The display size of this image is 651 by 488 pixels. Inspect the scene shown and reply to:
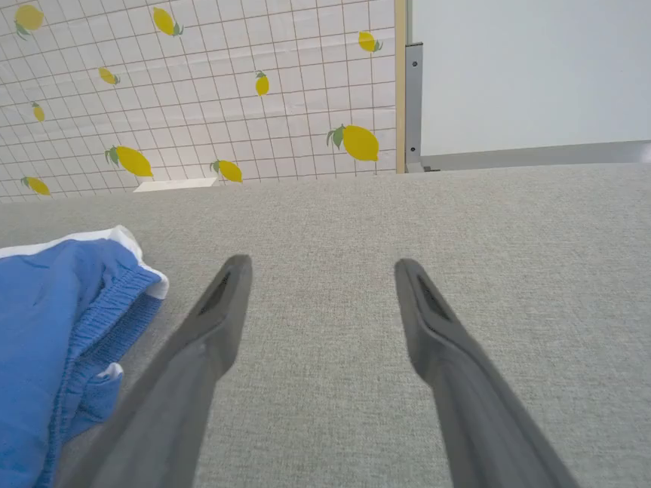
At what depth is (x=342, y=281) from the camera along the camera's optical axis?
0.25m

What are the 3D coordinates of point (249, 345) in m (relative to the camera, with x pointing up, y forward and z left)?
(-0.058, 0.213, 0.043)

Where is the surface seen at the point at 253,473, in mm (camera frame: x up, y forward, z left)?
(-98, 160, 31)

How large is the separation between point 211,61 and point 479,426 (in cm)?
87.0

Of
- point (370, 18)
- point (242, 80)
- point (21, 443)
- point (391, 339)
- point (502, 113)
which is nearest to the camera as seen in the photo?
point (21, 443)

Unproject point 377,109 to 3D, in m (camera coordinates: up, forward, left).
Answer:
(0.290, 0.804, -0.113)

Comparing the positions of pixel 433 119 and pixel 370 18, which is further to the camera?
pixel 433 119

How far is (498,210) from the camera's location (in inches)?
11.78

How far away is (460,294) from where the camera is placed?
226 millimetres

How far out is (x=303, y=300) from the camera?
0.23m

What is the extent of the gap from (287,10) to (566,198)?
0.64m

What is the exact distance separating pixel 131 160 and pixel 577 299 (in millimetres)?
1003

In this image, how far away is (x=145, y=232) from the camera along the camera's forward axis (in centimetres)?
33.0

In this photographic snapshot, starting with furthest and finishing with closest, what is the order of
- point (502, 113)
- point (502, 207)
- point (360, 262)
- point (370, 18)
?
1. point (502, 113)
2. point (370, 18)
3. point (502, 207)
4. point (360, 262)

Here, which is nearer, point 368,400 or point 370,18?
point 368,400

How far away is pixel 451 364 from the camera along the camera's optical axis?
0.08 metres

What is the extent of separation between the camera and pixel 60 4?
0.73 m

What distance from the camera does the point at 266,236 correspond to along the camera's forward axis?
0.990 feet

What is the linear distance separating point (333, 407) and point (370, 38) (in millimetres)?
733

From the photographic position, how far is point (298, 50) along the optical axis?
2.454ft

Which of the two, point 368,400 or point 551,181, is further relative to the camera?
point 551,181

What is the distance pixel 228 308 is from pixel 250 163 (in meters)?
0.87

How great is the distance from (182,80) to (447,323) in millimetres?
884
